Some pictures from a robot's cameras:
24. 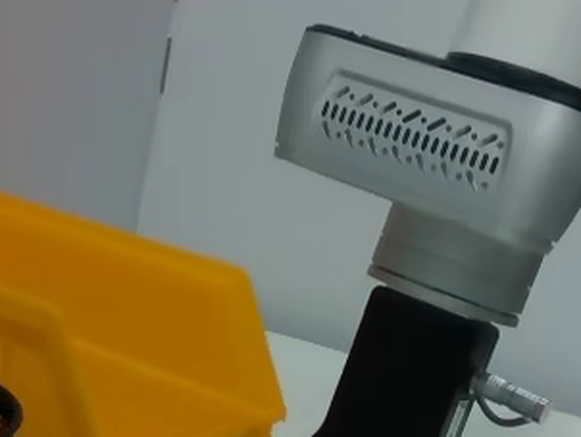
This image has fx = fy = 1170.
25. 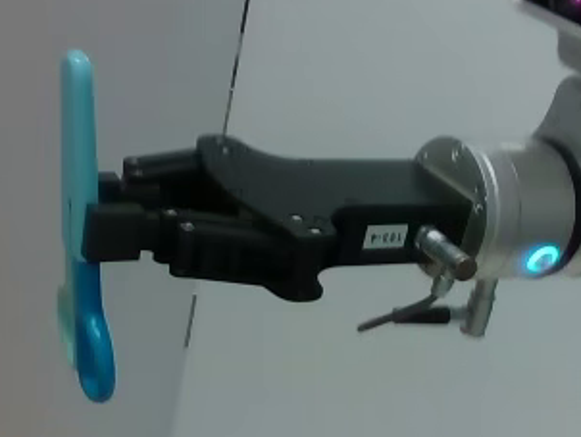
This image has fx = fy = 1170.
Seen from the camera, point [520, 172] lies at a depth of 0.471 meters.
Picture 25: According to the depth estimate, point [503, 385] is 0.878 meters from the camera.
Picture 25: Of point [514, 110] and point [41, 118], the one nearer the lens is point [41, 118].
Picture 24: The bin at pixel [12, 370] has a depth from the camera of 0.448 meters.
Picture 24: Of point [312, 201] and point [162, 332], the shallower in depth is point [162, 332].
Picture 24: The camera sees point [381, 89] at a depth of 0.368 meters.
